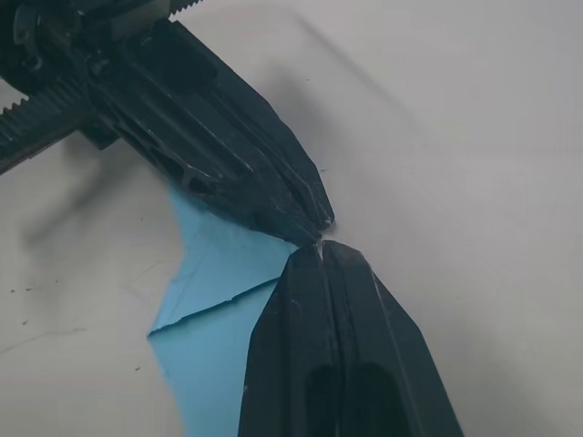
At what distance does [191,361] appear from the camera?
8.8 cm

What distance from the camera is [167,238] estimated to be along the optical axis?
10.7 cm

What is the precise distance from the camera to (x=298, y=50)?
0.169m

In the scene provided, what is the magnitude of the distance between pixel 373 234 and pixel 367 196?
15 millimetres

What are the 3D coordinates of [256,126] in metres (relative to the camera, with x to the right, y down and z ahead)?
(-0.010, -0.025, 0.101)

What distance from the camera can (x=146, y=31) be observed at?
0.102 metres

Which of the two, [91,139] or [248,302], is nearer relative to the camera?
[248,302]

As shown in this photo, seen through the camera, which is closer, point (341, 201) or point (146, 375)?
point (146, 375)

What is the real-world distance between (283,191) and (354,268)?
0.032 metres

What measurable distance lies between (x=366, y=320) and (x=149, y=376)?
5.7 centimetres

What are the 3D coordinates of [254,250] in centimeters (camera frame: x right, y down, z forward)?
(-1.1, 1.0, 10.2)

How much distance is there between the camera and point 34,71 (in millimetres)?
102

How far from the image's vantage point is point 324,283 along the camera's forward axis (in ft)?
0.235

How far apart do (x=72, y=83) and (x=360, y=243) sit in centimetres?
9.4

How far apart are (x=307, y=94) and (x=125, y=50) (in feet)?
0.243

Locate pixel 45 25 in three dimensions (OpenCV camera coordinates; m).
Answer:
(-0.065, -0.050, 0.092)

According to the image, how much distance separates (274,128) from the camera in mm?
104

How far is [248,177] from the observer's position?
0.094m

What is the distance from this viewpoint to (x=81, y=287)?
102 mm

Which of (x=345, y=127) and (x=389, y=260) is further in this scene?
(x=345, y=127)

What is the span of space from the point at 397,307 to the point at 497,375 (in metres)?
0.040
